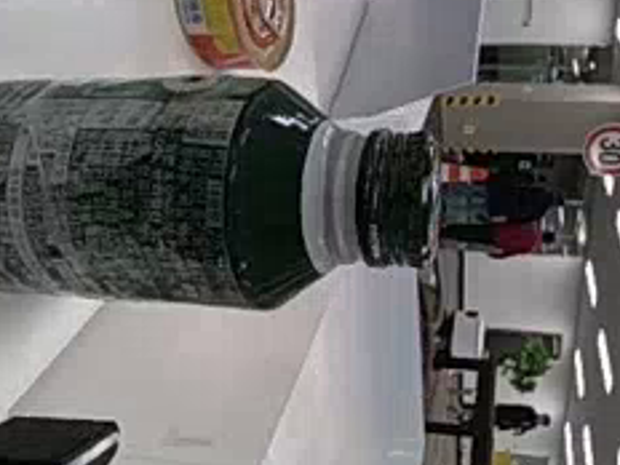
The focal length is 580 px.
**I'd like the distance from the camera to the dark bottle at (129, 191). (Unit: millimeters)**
Roughly 157 millimeters from the viewpoint.

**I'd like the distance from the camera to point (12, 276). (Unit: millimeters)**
Roughly 175 millimeters from the viewpoint.

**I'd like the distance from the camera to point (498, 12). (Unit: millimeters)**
Roughly 10357 millimeters from the viewpoint.

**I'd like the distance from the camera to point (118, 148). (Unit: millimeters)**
Roughly 159 millimeters from the viewpoint.

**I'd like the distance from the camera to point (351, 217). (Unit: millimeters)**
Roughly 152 millimeters from the viewpoint.

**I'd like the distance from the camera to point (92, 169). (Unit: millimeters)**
Roughly 160 millimeters from the viewpoint.

